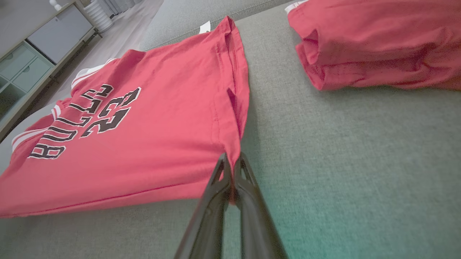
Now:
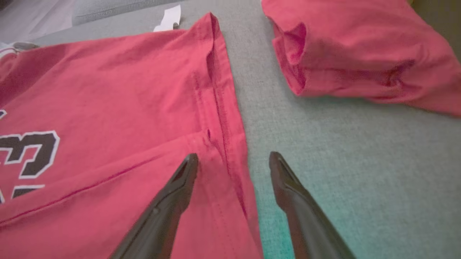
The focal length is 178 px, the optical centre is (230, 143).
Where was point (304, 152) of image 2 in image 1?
[328, 139]
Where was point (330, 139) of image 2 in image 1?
[354, 126]
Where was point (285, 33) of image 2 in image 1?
[304, 39]
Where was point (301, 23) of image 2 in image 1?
[315, 29]
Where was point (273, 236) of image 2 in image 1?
[297, 209]
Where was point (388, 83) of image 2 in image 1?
[414, 68]
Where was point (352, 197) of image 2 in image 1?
[376, 177]
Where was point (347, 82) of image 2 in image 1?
[368, 73]
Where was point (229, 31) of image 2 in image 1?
[261, 44]
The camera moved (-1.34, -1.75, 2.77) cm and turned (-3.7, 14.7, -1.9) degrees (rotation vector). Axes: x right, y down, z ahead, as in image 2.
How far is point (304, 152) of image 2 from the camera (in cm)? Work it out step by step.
In image 1: (328, 139)
Lens distortion: small
Without the rotation = (328, 139) rotated by (3.7, -14.7, 1.9) degrees = (275, 131)
Shift in x = 275 - 304 = -29 px
Pixels from centre = 275 - 230 = 45 px
Depth = (focal length * move right - pixels from centre * move ahead) / shift = (178 * (-1.34) - 45 * 2.77) / (-29) = (-238.52 - 124.65) / (-29) = -363.17 / (-29) = 12.5 cm
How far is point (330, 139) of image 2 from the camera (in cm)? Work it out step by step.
In image 1: (354, 126)
Lens distortion: small
Without the rotation = (354, 126) rotated by (3.7, -14.7, 1.9) degrees = (297, 120)
Shift in x = 297 - 330 = -33 px
Pixels from centre = 297 - 230 = 67 px
Depth = (focal length * move right - pixels from centre * move ahead) / shift = (178 * (-1.34) - 67 * 2.77) / (-33) = (-238.52 - 185.59) / (-33) = -424.11 / (-33) = 12.9 cm
